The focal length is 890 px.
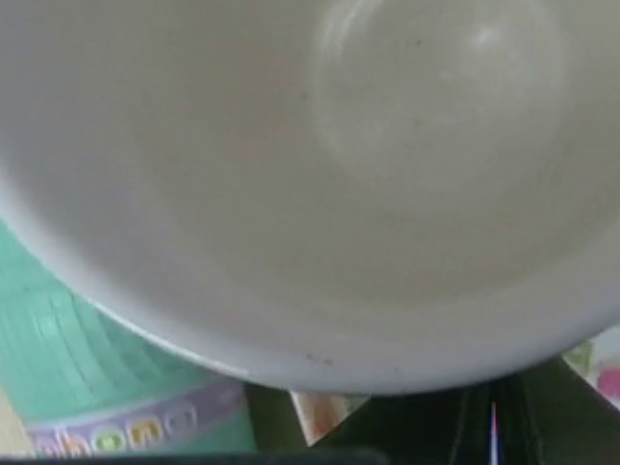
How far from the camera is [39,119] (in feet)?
0.315

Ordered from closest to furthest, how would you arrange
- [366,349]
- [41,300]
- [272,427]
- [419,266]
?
[366,349] < [419,266] < [41,300] < [272,427]

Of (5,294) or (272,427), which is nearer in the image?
(5,294)

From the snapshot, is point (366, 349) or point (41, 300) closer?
point (366, 349)

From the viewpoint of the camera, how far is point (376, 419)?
0.299 ft

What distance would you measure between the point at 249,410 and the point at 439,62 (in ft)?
0.252

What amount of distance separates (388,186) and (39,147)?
0.056 m

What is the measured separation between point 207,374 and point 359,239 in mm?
45

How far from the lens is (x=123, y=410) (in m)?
0.151

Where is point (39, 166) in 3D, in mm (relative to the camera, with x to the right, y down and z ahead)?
(-25, -7, 93)

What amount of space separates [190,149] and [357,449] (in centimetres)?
4.9

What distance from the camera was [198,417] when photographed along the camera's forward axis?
155 mm

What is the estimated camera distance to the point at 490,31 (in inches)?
5.25

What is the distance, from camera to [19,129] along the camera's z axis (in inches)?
3.65

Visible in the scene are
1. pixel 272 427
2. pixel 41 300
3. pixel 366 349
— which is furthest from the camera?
pixel 272 427

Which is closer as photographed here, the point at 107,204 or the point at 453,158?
the point at 107,204

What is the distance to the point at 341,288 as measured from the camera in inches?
4.38

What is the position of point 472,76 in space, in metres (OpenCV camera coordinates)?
(0.025, -0.024, 0.135)

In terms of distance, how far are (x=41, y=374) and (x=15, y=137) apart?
70 millimetres

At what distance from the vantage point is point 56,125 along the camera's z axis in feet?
0.323

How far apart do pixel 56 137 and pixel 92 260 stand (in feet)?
0.056

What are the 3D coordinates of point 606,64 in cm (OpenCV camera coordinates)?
(4.1, -2.3, 11.7)

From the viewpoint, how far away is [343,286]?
113 mm
